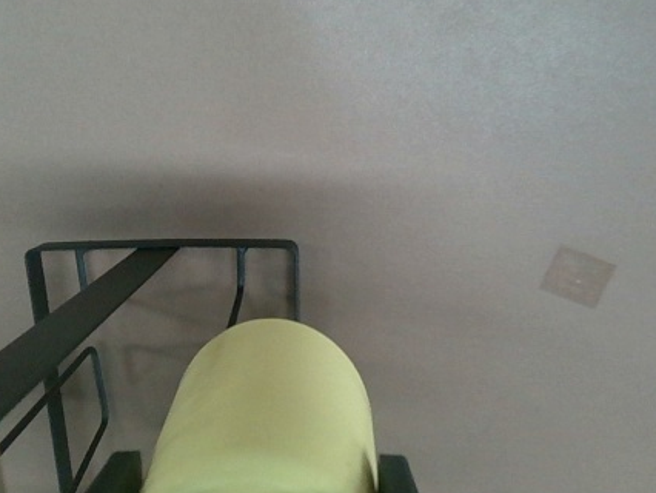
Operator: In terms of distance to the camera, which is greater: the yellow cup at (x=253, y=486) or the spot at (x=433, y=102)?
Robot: The spot at (x=433, y=102).
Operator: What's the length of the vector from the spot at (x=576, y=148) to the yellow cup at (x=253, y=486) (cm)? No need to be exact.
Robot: The distance is about 22 centimetres.
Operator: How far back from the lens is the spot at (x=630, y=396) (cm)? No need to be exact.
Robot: About 30 centimetres.
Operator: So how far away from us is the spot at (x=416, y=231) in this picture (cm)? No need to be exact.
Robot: I'd say 29 centimetres.
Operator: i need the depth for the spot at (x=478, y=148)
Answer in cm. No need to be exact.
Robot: It's about 28 centimetres away.
